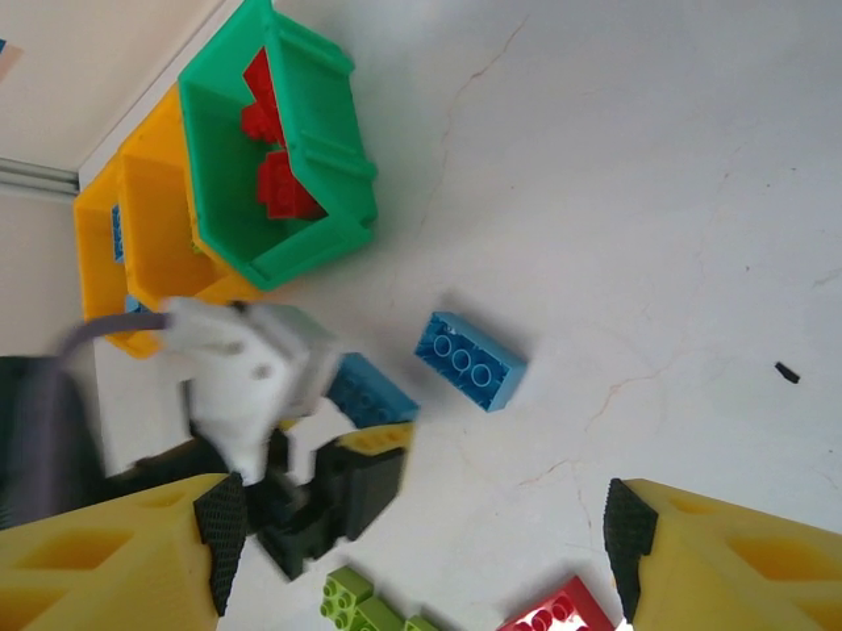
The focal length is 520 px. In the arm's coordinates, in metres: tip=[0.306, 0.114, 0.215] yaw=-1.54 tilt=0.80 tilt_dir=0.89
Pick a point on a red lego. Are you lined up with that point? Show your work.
Red lego: at (571, 607)
Going straight down, the gripper lands at: (678, 393)
Gap right in the image ≈ -0.048 m
Gap up in the image ≈ -0.114 m
Image right, in the arm's axes = (cos(yaw), sin(yaw)) = (cos(-1.54), sin(-1.54)) = (0.031, -1.000)
Image up, in the arm's axes = (-sin(yaw), cos(yaw)) = (1.000, 0.031)
Move = gap right * image right + gap up * image up = -0.048 * (0.031, -1.000) + (-0.114) * (1.000, 0.031) = (-0.115, 0.044) m
Goal = tip + move = (0.306, 0.114) + (-0.115, 0.044) = (0.191, 0.158) m
Distance to move = sqrt((-0.115)^2 + 0.044^2) = 0.123 m
Lined up (within 0.02 m)? 0.123 >= 0.02, so no
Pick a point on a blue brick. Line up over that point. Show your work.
Blue brick: at (480, 367)
Going straight down, the gripper lands at: (678, 393)
Gap right in the image ≈ -0.102 m
Gap up in the image ≈ 0.008 m
Image right, in the arm's axes = (cos(yaw), sin(yaw)) = (cos(-1.54), sin(-1.54)) = (0.031, -1.000)
Image up, in the arm's axes = (-sin(yaw), cos(yaw)) = (1.000, 0.031)
Move = gap right * image right + gap up * image up = -0.102 * (0.031, -1.000) + 0.008 * (1.000, 0.031) = (0.005, 0.102) m
Goal = tip + move = (0.306, 0.114) + (0.005, 0.102) = (0.311, 0.216) m
Distance to move = sqrt(0.005^2 + 0.102^2) = 0.102 m
Lined up before moving (within 0.02 m)? 0.102 >= 0.02, so no
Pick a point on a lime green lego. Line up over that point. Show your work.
Lime green lego: at (346, 590)
Going straight down, the gripper lands at: (678, 393)
Gap right in the image ≈ -0.215 m
Gap up in the image ≈ -0.159 m
Image right, in the arm's axes = (cos(yaw), sin(yaw)) = (cos(-1.54), sin(-1.54)) = (0.031, -1.000)
Image up, in the arm's axes = (-sin(yaw), cos(yaw)) = (1.000, 0.031)
Move = gap right * image right + gap up * image up = -0.215 * (0.031, -1.000) + (-0.159) * (1.000, 0.031) = (-0.166, 0.210) m
Goal = tip + move = (0.306, 0.114) + (-0.166, 0.210) = (0.140, 0.324) m
Distance to move = sqrt((-0.166)^2 + 0.210^2) = 0.268 m
Lined up before moving (within 0.02 m)? 0.268 >= 0.02, so no
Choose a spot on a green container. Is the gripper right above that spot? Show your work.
Green container: at (270, 250)
Going straight down, the gripper lands at: (678, 393)
Gap right in the image ≈ -0.266 m
Gap up in the image ≈ 0.088 m
Image right, in the arm's axes = (cos(yaw), sin(yaw)) = (cos(-1.54), sin(-1.54)) = (0.031, -1.000)
Image up, in the arm's axes = (-sin(yaw), cos(yaw)) = (1.000, 0.031)
Move = gap right * image right + gap up * image up = -0.266 * (0.031, -1.000) + 0.088 * (1.000, 0.031) = (0.080, 0.269) m
Goal = tip + move = (0.306, 0.114) + (0.080, 0.269) = (0.386, 0.383) m
Distance to move = sqrt(0.080^2 + 0.269^2) = 0.281 m
Lined up (within 0.02 m)? 0.281 >= 0.02, so no
